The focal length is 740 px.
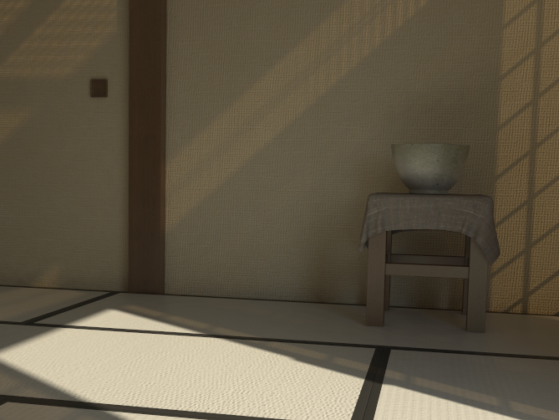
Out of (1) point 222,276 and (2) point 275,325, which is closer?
(2) point 275,325

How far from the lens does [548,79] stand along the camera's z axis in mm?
3738

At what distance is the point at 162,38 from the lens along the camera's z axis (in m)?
4.07

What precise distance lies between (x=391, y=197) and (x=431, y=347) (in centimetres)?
71

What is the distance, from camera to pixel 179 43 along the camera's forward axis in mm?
4114

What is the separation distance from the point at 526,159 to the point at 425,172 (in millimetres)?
746

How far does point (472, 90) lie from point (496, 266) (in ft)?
2.97

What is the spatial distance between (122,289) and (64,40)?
1.45 meters

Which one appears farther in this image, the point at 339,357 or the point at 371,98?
the point at 371,98

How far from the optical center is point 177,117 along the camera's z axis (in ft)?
13.6

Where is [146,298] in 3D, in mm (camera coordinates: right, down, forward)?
(-712, 473, 3947)

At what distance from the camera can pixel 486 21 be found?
3787mm

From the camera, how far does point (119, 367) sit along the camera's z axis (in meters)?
2.47

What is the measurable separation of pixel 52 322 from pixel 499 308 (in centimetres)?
222

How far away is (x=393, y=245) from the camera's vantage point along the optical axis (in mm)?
3917

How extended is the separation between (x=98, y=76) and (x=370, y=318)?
211cm

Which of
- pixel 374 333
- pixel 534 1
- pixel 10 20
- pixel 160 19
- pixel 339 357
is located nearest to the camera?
pixel 339 357

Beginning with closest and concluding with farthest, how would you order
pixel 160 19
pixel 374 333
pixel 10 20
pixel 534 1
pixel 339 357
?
pixel 339 357 < pixel 374 333 < pixel 534 1 < pixel 160 19 < pixel 10 20

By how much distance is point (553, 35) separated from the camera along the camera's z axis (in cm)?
373

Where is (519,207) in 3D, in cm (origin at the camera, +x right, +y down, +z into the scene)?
(122, -1, 378)

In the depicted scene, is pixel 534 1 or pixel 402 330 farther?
pixel 534 1

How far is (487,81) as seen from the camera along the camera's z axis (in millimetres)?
3796

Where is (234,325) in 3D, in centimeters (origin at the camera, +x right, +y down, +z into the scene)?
(-20, 51, 324)
